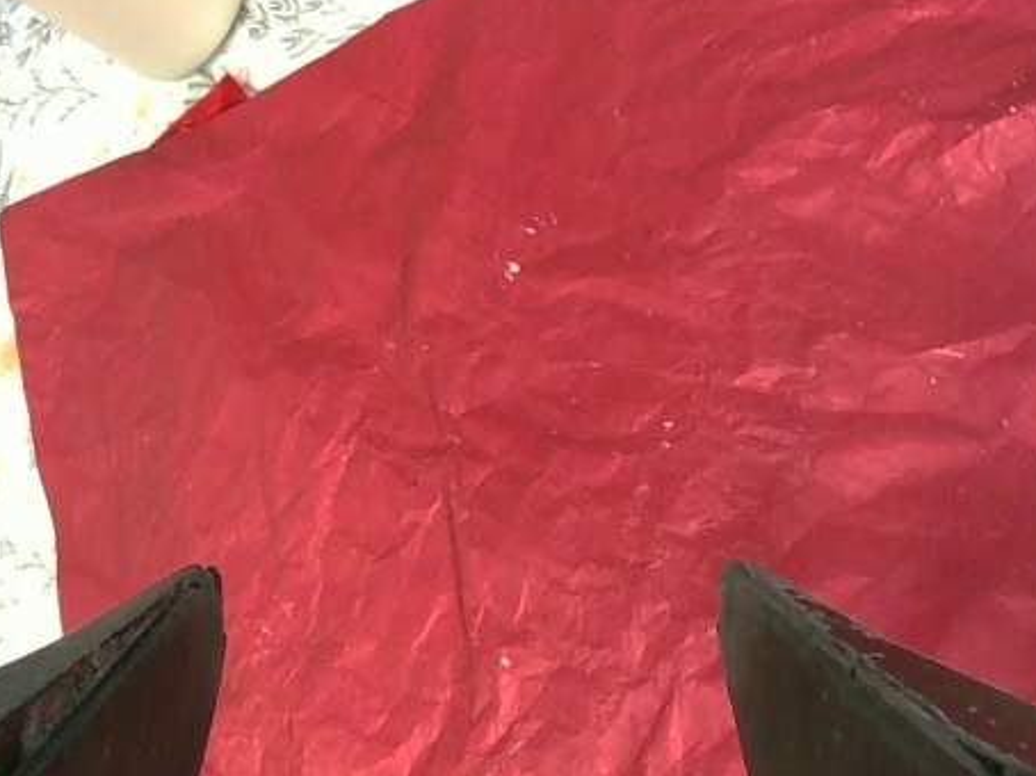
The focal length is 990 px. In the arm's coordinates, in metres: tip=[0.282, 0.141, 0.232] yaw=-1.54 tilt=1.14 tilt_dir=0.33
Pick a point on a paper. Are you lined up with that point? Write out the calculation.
Paper: at (669, 277)
Spot straight below the gripper: (833, 610)
Offset right in the image ≈ -0.053 m
Offset up in the image ≈ 0.129 m
Image right, in the arm's axes = (cos(yaw), sin(yaw)) = (cos(-1.54), sin(-1.54)) = (0.031, -1.000)
Image up, in the arm's axes = (-sin(yaw), cos(yaw)) = (1.000, 0.031)
Move = offset right × image right + offset up × image up = -0.053 × (0.031, -1.000) + 0.129 × (1.000, 0.031) = (0.127, 0.057) m
Goal = tip + move = (0.282, 0.141) + (0.127, 0.057) = (0.409, 0.198) m
Length of the move = √(0.127² + 0.057²) = 0.139 m
Lined up (within 0.02 m)? 0.139 ≥ 0.02, so no
